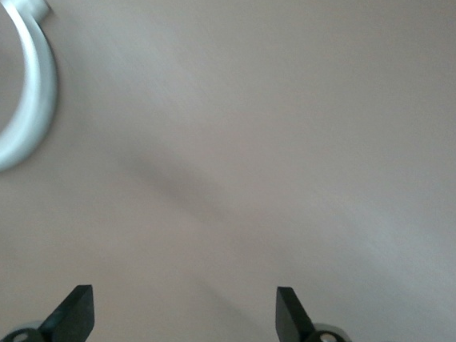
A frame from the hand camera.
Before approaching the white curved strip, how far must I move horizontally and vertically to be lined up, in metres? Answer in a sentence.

The gripper is lined up with the white curved strip once it moves 0.137 m left and 0.202 m up.

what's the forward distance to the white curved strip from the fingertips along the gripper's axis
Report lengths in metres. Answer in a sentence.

The gripper's remaining advance to be level with the white curved strip is 0.109 m.

